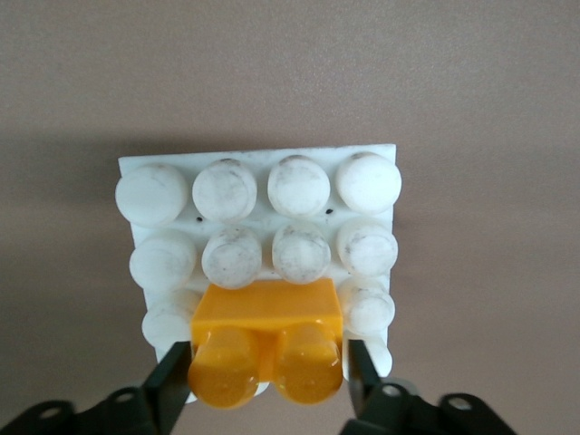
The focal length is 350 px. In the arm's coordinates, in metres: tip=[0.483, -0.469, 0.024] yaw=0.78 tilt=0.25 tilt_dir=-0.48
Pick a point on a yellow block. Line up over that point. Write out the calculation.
Yellow block: at (267, 317)
Spot straight below the gripper: (270, 354)
Offset right in the image ≈ 0.000 m
Offset up in the image ≈ 0.031 m
Image right, in the arm's axes = (cos(yaw), sin(yaw)) = (cos(0.78), sin(0.78)) = (0.711, 0.703)
Image up, in the arm's axes = (-sin(yaw), cos(yaw)) = (-0.703, 0.711)
Move = offset right × image right + offset up × image up = 0.000 × (0.711, 0.703) + 0.031 × (-0.703, 0.711) = (-0.022, 0.022) m
New position = tip + move = (0.483, -0.469) + (-0.022, 0.022) = (0.461, -0.447) m
Distance to move = √((-0.022)² + 0.022²) = 0.031 m
Lined up before the move (within 0.02 m)? 0.031 ≥ 0.02, so no
